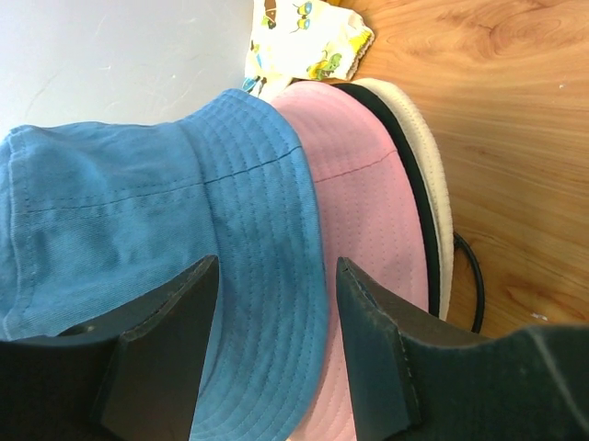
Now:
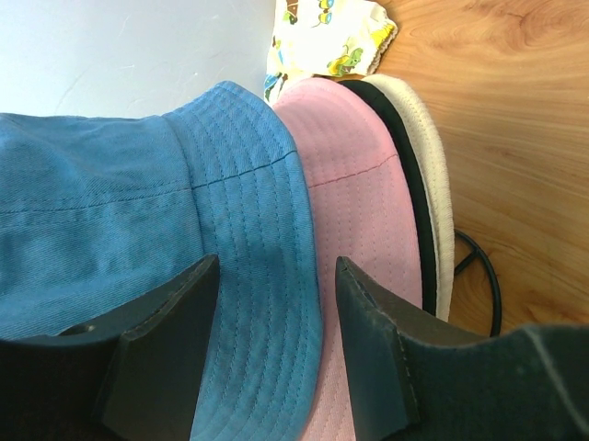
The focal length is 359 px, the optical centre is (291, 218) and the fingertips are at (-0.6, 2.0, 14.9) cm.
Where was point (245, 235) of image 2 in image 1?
[255, 226]
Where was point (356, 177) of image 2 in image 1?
[360, 172]
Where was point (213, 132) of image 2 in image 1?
[222, 133]
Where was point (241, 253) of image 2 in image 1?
[252, 242]
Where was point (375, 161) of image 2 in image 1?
[376, 156]
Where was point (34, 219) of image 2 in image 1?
[62, 215]
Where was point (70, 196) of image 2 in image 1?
[93, 194]
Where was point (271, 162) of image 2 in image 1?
[278, 157]
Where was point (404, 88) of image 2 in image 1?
[395, 91]
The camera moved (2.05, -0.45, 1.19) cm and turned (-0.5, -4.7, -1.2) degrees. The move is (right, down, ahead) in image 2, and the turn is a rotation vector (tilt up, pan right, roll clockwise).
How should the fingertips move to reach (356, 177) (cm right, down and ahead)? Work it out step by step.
In image 1: (360, 172)
Lens distortion: small
Corrected for the turn = (360, 172) rotated by (0.5, 4.7, 1.2) degrees = (392, 170)
Parallax in x = 392 - 356 = 36 px
Pixels from centre = 392 - 291 = 101 px
Depth = (focal length * move right - pixels from centre * move ahead) / parallax = (359 * 2.05 - 101 * 1.19) / 36 = (735.95 - 120.19) / 36 = 615.76 / 36 = 17.1 cm
Right of the camera = (x - centre x) * depth / focal length = (356 - 291) * 17.1 / 359 = 3.1 cm
Down from the camera = (y - centre y) * depth / focal length = (177 - 218) * 17.1 / 359 = -2.0 cm
Offset = (right, down, depth) - fingertips = (3.1, -2.0, 17.1) - (-0.6, 2.0, 14.9) = (3.7, -4.0, 2.2) cm
Is that point where the fingertips would close? no
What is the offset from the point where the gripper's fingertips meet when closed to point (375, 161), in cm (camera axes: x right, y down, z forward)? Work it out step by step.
In image 1: (376, 156)
Lens distortion: small
Corrected for the turn = (376, 156) rotated by (0.5, 4.7, 1.2) degrees = (409, 153)
Parallax in x = 409 - 375 = 34 px
Pixels from centre = 409 - 291 = 118 px
Depth = (focal length * move right - pixels from centre * move ahead) / parallax = (359 * 2.05 - 118 * 1.19) / 34 = (735.95 - 140.42) / 34 = 595.53 / 34 = 17.5 cm
Right of the camera = (x - centre x) * depth / focal length = (375 - 291) * 17.5 / 359 = 4.1 cm
Down from the camera = (y - centre y) * depth / focal length = (161 - 218) * 17.5 / 359 = -2.8 cm
Offset = (right, down, depth) - fingertips = (4.1, -2.8, 17.5) - (-0.6, 2.0, 14.9) = (4.7, -4.8, 2.6) cm
Is that point where the fingertips would close? no
